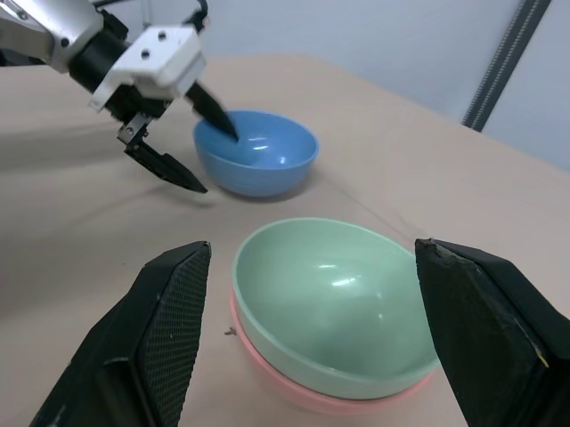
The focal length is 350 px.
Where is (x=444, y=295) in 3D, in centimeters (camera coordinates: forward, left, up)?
(8.2, -3.9, -1.9)

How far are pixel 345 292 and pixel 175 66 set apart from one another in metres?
0.20

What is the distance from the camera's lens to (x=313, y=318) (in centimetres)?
25.2

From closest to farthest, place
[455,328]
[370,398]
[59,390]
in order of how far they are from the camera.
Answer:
[59,390]
[455,328]
[370,398]

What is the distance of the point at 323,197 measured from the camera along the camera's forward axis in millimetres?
384

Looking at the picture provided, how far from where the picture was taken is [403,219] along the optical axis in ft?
1.25

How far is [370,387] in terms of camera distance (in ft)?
0.53

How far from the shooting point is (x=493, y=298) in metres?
0.07

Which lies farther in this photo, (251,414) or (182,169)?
(182,169)

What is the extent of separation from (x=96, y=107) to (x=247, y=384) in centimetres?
21.6

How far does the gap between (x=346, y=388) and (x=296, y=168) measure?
8.24 inches

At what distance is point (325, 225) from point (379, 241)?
41 millimetres

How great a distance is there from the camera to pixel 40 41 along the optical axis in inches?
9.45

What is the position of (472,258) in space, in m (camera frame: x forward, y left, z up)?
(0.075, -0.041, -0.010)

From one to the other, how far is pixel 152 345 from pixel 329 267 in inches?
8.56

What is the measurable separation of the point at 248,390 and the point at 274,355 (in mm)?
52

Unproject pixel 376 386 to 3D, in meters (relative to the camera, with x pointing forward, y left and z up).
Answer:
(0.162, -0.044, -0.081)

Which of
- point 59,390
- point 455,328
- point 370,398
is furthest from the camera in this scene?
point 370,398

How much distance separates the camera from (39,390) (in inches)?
7.80

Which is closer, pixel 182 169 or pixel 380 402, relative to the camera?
pixel 380 402

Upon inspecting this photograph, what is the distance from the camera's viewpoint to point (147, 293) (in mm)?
69

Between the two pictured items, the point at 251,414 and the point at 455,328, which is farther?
the point at 251,414

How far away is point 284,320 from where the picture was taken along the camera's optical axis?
0.24m
